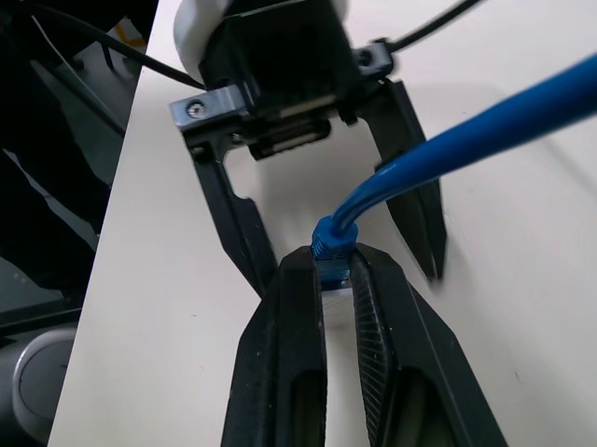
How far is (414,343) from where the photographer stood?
63 millimetres

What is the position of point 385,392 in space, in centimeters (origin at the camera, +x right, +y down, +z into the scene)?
(1.5, 2.8, 6.1)

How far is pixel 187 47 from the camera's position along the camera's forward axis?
129 millimetres

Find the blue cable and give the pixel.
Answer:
(465, 141)

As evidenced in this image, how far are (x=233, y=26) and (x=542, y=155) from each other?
159 millimetres

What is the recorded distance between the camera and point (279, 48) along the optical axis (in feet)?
0.36

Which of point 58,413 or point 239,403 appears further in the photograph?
point 58,413

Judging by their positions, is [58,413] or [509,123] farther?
[58,413]

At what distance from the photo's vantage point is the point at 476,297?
0.14 meters

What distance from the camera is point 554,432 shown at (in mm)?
117

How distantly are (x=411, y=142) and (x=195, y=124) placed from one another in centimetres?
7.3

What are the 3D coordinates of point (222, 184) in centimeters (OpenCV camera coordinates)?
(-2.5, -1.4, 12.4)

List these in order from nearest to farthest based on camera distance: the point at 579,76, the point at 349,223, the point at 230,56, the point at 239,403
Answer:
the point at 579,76 < the point at 239,403 < the point at 349,223 < the point at 230,56

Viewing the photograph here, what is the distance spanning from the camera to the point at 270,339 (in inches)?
2.56

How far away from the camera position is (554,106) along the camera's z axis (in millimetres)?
39

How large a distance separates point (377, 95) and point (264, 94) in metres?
0.05

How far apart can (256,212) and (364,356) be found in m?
0.07

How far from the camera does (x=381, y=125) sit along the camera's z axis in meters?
0.14
